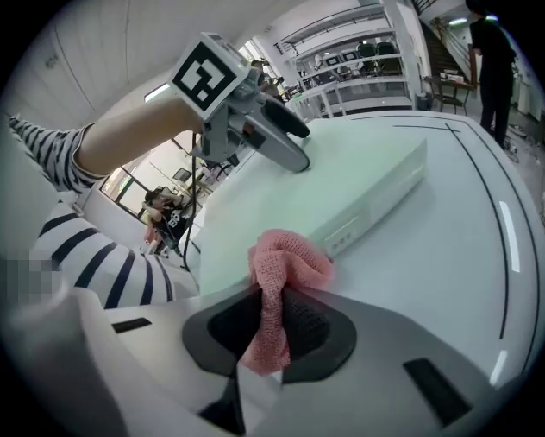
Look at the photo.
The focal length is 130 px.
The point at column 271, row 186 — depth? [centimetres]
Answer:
That's 17.9 cm.
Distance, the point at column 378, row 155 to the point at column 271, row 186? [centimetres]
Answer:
It's about 13.5 cm.
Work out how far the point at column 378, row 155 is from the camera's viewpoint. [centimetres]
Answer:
Looks like 10.7 cm.
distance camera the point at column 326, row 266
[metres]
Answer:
0.114 m from the camera.
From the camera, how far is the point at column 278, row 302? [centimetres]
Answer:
I'd say 9.5 cm.
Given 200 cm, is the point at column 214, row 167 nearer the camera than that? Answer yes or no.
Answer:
No.
